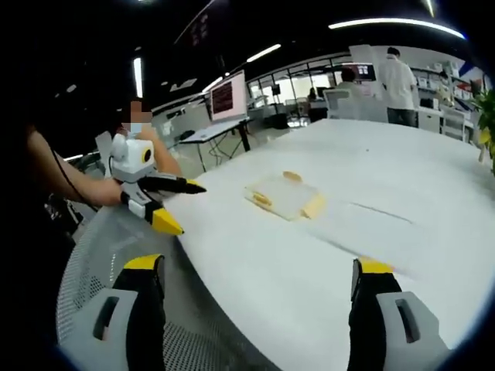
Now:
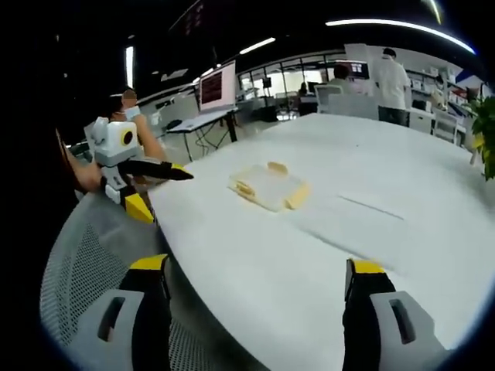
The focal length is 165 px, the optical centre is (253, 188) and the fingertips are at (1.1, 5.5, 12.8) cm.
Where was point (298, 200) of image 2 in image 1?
[313, 209]
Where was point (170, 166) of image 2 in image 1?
[185, 181]
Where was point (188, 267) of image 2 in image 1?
[204, 275]
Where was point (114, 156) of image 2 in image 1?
[135, 173]
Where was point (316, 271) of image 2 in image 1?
[332, 277]
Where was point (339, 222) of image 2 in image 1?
[353, 229]
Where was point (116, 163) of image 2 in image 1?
[136, 179]
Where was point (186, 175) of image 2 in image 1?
[200, 189]
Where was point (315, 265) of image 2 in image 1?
[331, 271]
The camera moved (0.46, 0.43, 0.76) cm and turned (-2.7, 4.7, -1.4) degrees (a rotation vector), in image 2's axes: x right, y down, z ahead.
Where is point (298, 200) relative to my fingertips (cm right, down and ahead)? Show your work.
Match in image 1: (313, 209)
Lens distortion: small
Corrected for the turn = (313, 209) rotated by (2.7, -4.7, 1.4) degrees = (297, 202)
Parallax in y = 202 - 200 = 2 px, too small to triangulate
Depth ≈ 29.9 cm
Right of the camera ≈ 8.5 cm
Down from the camera ≈ 2.3 cm
From the fingertips = (right, down, depth) - fingertips = (8.5, 2.3, 29.9) - (1.1, 5.5, 12.8) = (7.4, -3.2, 17.1) cm
Is that point where the fingertips would close? no
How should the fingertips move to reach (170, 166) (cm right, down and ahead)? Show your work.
Match in image 1: (185, 181)
Lens distortion: small
Corrected for the turn = (185, 181) rotated by (2.7, -4.7, 1.4) degrees = (169, 171)
Parallax in y = 171 - 166 = 5 px, too small to triangulate
Depth ≈ 27.5 cm
Right of the camera ≈ -15.3 cm
Down from the camera ≈ -4.1 cm
From the fingertips = (right, down, depth) - fingertips = (-15.3, -4.1, 27.5) - (1.1, 5.5, 12.8) = (-16.4, -9.6, 14.7) cm
Is that point where the fingertips would close? no
